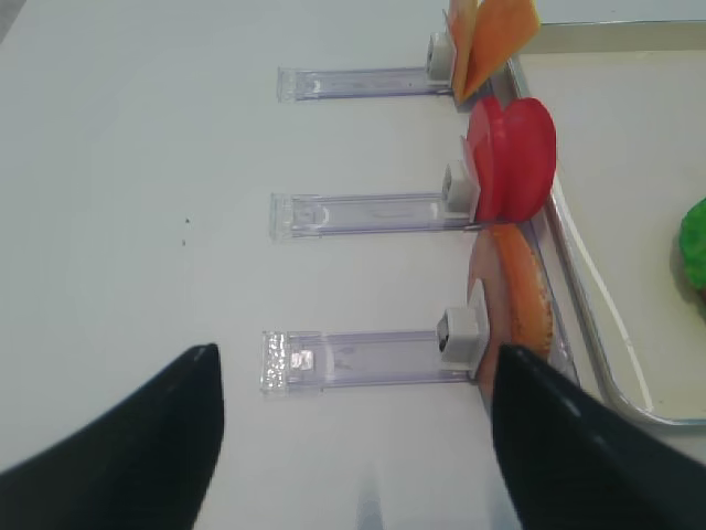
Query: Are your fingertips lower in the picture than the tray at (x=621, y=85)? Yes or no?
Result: yes
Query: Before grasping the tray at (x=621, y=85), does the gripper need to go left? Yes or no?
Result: no
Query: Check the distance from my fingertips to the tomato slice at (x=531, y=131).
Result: 0.26 metres
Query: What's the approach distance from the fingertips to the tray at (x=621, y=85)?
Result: 0.38 metres
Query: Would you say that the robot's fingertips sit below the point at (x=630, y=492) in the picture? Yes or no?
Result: no
